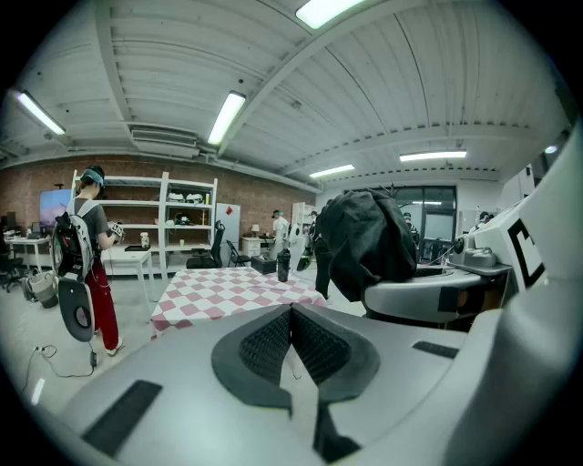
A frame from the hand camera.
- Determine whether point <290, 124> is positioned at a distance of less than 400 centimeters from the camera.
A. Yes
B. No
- A.
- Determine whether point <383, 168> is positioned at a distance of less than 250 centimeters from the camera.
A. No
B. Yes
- A.
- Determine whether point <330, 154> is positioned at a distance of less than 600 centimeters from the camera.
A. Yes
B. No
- A.
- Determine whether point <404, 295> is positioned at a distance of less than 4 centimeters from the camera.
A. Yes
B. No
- B.
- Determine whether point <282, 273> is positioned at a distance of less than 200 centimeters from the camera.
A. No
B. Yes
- B.
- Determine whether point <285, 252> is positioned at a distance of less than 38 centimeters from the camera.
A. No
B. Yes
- A.
